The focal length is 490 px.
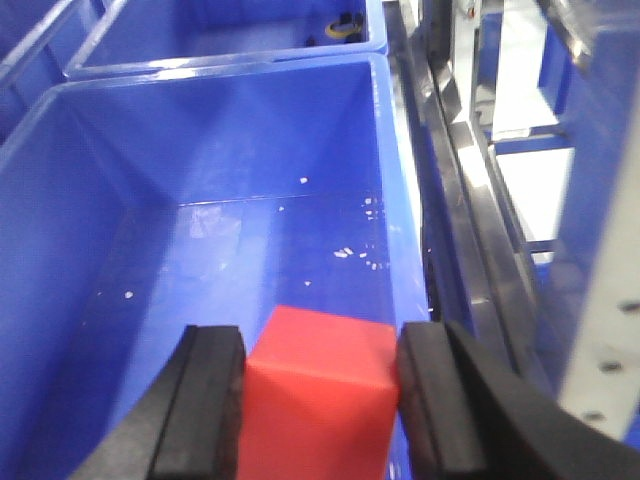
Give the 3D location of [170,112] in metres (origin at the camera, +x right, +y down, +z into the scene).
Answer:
(-0.155, -0.114, 0.517)

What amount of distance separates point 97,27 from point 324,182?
0.323 m

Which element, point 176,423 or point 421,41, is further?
point 421,41

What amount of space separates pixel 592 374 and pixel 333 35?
734 millimetres

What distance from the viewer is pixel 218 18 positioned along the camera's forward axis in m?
0.922

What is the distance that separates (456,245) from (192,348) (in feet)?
1.455

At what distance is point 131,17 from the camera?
650 millimetres

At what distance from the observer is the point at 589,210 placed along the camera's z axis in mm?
241

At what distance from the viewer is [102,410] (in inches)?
17.11

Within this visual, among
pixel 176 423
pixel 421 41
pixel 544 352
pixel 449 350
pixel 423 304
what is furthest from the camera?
pixel 421 41

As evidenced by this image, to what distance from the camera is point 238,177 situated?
580mm

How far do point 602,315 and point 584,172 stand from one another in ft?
0.256

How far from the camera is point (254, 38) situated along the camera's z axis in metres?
0.905

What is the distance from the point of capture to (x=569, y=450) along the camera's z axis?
0.221 ft

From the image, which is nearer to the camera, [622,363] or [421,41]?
[622,363]

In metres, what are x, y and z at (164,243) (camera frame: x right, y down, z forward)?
(-0.179, 0.024, 0.571)

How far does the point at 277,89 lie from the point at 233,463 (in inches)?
17.47

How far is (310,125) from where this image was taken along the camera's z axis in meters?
0.526

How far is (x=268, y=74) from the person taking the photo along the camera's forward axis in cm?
48.5

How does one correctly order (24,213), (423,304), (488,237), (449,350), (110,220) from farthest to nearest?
(110,220), (488,237), (24,213), (423,304), (449,350)

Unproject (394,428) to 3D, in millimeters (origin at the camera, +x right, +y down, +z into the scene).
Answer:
(17, 46, 111)

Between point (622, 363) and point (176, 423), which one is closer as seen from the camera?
point (176, 423)

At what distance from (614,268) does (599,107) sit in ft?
0.257
